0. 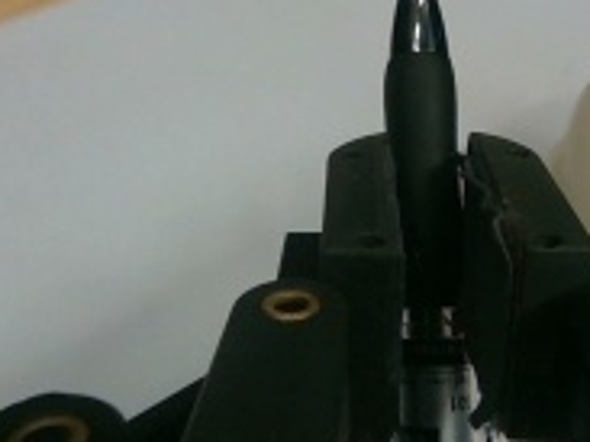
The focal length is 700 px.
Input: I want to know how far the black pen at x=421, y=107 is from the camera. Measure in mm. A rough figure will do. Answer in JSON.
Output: {"value_mm": 93}
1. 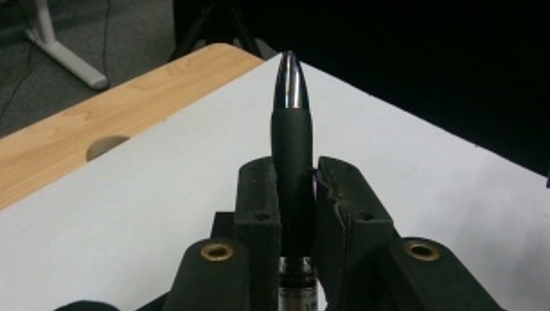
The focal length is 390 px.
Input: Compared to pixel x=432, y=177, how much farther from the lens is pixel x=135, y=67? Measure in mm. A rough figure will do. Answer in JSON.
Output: {"value_mm": 1219}
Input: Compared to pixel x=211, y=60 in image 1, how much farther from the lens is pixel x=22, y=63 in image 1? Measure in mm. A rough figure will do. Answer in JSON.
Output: {"value_mm": 982}
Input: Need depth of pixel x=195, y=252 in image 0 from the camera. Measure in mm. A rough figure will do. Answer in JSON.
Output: {"value_mm": 249}
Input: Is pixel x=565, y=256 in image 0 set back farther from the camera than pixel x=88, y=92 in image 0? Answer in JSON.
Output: {"value": false}
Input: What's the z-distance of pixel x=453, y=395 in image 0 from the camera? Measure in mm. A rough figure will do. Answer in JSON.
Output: {"value_mm": 86}
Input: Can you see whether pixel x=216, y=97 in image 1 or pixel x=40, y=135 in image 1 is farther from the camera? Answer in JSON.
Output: {"value": "pixel x=216, y=97 in image 1"}
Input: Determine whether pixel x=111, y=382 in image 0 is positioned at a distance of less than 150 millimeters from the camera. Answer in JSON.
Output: {"value": false}
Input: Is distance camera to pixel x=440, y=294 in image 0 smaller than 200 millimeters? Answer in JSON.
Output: {"value": true}
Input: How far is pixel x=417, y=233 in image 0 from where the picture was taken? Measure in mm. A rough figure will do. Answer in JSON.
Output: {"value_mm": 92}
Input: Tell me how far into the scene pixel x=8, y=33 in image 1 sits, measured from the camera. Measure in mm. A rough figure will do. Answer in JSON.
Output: {"value_mm": 1632}
